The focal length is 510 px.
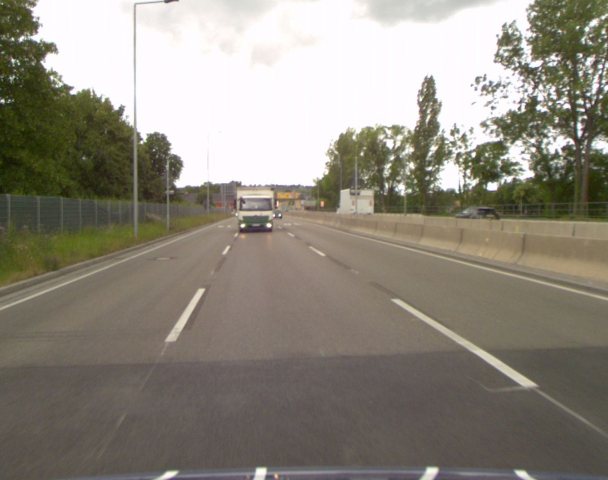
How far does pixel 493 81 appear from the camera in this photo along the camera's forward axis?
45073mm

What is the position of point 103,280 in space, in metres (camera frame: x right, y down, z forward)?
(-5.01, 0.99, 12.17)

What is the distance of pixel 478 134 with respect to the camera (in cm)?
6672

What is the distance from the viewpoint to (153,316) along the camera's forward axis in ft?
26.1

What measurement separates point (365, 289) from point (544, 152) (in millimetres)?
42722

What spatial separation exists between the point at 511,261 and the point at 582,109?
36404mm

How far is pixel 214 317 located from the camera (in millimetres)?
7786

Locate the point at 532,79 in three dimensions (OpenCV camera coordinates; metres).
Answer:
(19.21, -13.81, 44.58)

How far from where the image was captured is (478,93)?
46126 millimetres

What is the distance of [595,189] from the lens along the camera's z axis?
51.0m

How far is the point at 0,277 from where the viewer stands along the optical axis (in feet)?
32.2

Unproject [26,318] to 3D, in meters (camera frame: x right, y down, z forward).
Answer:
(-4.49, 1.26, 7.84)

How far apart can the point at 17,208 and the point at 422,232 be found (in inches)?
593

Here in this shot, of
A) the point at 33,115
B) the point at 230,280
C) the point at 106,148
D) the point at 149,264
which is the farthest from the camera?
the point at 106,148

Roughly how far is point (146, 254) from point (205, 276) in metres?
7.49

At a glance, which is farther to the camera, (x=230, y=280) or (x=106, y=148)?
(x=106, y=148)

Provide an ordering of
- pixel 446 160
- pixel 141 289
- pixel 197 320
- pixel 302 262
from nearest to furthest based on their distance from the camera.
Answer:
pixel 197 320
pixel 141 289
pixel 302 262
pixel 446 160

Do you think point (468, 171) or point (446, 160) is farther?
point (446, 160)

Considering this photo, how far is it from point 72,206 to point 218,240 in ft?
24.1

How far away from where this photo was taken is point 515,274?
10.5 meters

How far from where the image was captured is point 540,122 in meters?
46.4

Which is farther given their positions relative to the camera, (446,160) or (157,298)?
(446,160)

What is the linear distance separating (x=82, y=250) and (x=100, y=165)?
3736 centimetres
